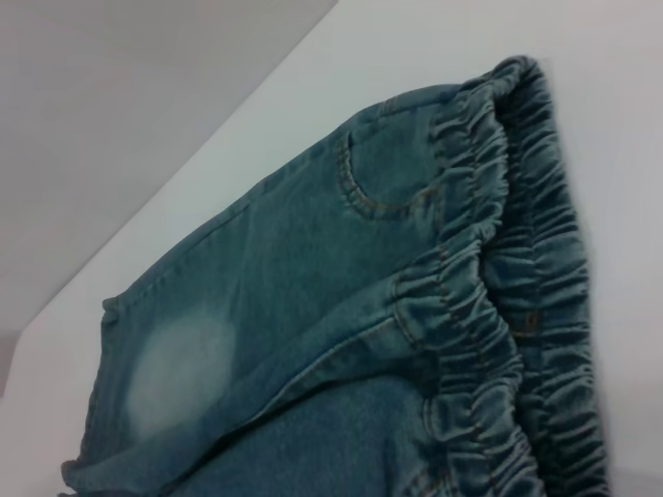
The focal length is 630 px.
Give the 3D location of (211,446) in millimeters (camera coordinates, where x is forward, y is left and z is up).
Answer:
(355, 72, -110)

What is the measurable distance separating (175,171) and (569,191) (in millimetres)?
441

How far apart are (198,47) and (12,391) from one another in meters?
0.589

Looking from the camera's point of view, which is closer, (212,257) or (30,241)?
(212,257)

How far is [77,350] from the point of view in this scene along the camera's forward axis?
67.7 centimetres

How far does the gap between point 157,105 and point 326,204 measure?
0.791ft

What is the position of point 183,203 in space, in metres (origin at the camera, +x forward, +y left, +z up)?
(0.571, 0.141, 0.044)

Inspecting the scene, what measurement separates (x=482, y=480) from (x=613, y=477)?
0.135 ft

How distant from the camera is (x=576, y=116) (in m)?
0.259

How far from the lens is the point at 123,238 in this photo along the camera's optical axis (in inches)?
26.55

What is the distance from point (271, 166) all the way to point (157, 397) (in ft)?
0.633

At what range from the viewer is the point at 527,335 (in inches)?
9.19

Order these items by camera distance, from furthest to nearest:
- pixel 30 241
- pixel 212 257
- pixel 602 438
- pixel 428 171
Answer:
pixel 30 241 > pixel 212 257 > pixel 428 171 > pixel 602 438

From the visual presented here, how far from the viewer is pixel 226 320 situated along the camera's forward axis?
1.400ft

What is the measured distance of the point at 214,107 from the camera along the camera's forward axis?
0.537 m

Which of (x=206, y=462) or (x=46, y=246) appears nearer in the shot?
(x=206, y=462)

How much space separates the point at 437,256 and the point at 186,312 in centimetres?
28.5

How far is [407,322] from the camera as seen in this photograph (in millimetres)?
251

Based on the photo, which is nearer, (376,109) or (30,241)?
(376,109)

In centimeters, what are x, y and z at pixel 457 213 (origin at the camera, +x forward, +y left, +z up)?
(26.9, -5.1, 1.6)

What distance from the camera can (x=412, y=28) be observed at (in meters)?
0.372

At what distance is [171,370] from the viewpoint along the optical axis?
0.470 m

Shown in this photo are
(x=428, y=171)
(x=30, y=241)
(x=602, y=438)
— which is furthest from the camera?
(x=30, y=241)
